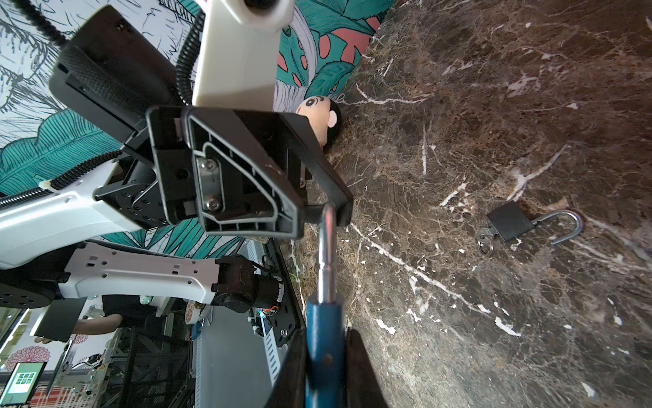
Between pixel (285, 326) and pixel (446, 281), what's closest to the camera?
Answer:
pixel (446, 281)
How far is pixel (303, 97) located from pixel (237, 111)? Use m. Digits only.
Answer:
0.554
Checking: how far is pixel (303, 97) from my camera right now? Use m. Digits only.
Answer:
0.626
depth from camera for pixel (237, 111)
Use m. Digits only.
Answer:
0.127
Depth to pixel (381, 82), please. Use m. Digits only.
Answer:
0.481
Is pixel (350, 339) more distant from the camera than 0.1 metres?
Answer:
No.
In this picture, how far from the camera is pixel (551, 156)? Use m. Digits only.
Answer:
0.235
